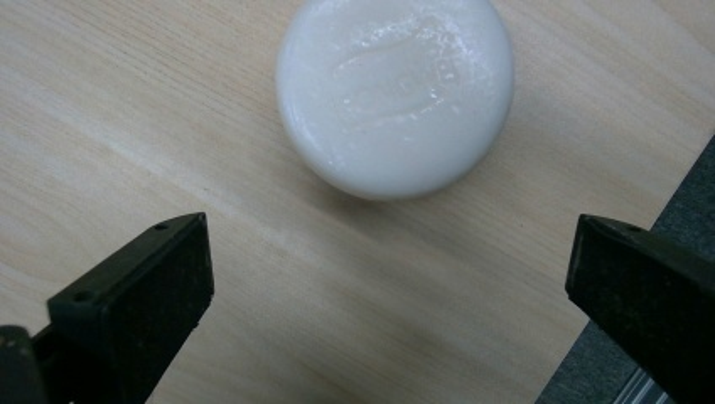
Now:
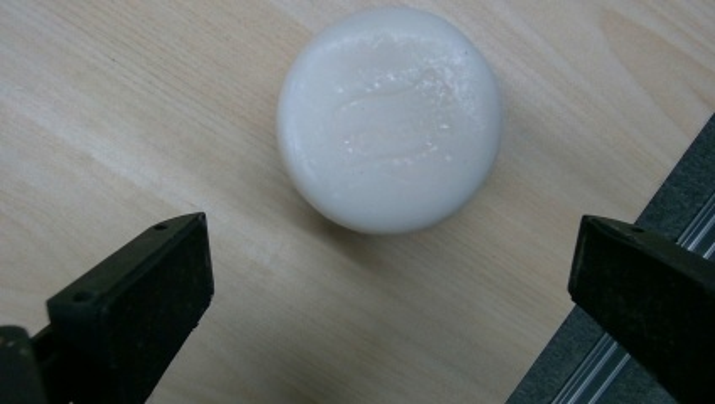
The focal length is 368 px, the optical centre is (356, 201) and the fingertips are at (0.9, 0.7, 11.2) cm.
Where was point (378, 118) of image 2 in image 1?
[378, 73]
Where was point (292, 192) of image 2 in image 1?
[303, 170]
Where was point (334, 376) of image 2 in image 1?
[358, 359]
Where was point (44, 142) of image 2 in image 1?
[67, 137]
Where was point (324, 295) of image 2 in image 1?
[342, 274]
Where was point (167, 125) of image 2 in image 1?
[178, 112]
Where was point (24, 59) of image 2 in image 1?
[46, 60]
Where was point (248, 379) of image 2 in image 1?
[272, 364]
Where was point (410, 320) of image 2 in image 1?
[435, 298]
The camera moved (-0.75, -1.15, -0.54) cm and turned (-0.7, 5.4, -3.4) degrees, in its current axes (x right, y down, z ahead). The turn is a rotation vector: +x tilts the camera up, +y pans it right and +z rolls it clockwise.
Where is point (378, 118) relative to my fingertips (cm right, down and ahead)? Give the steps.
Same point in image 1: (378, 73)
Lens distortion: small
Without the rotation = (378, 73) rotated by (0.7, -5.4, 3.4) degrees = (351, 69)
Parallax in y = 69 - 118 = -49 px
Pixels from centre = 69 - 201 = -132 px
Depth = (focal length * move down - pixels from centre * move ahead) / parallax = (368 * (-1.15) - (-132) * (-0.54)) / (-49) = (-423.2 - 71.28) / (-49) = -494.48 / (-49) = 10.1 cm
Right of the camera = (x - centre x) * depth / focal length = (378 - 356) * 10.1 / 368 = 0.6 cm
Down from the camera = (y - centre y) * depth / focal length = (118 - 201) * 10.1 / 368 = -2.3 cm
Offset = (right, down, depth) - fingertips = (0.6, -2.3, 10.1) - (0.9, 0.7, 11.2) = (-0.3, -3.0, -1.1) cm
Would the fingertips close on that exact spot? no
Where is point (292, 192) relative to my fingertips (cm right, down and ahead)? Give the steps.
Same point in image 1: (303, 170)
Lens distortion: small
Without the rotation = (303, 170) rotated by (0.7, -5.4, 3.4) degrees = (269, 161)
Parallax in y = 161 - 192 = -31 px
Pixels from centre = 161 - 201 = -40 px
Depth = (focal length * move down - pixels from centre * move ahead) / parallax = (368 * (-1.15) - (-40) * (-0.54)) / (-31) = (-423.2 - 21.6) / (-31) = -444.8 / (-31) = 14.3 cm
Right of the camera = (x - centre x) * depth / focal length = (292 - 356) * 14.3 / 368 = -2.5 cm
Down from the camera = (y - centre y) * depth / focal length = (192 - 201) * 14.3 / 368 = -0.3 cm
Offset = (right, down, depth) - fingertips = (-2.5, -0.3, 14.3) - (0.9, 0.7, 11.2) = (-3.4, -1.0, 3.1) cm
Would the fingertips close on that exact spot? no
